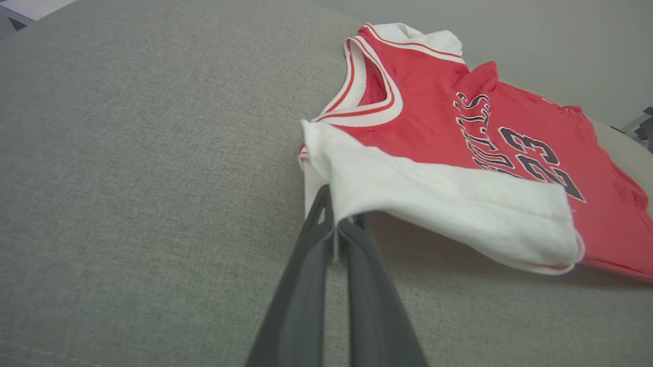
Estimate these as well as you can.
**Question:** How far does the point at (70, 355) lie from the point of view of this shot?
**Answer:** In camera coordinates, the point at (70, 355) has a depth of 11.1 centimeters.

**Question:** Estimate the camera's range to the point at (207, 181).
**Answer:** The picture puts the point at (207, 181) at a depth of 17.2 centimeters.

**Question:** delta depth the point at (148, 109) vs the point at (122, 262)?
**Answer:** From the viewpoint, the point at (148, 109) is farther than the point at (122, 262) by approximately 5.2 centimeters.

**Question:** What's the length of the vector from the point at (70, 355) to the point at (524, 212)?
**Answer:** Measured in 3D, the distance from the point at (70, 355) to the point at (524, 212) is 22.6 centimeters.

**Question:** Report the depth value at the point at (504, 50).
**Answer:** The point at (504, 50) has a depth from the camera of 60.5 centimeters.

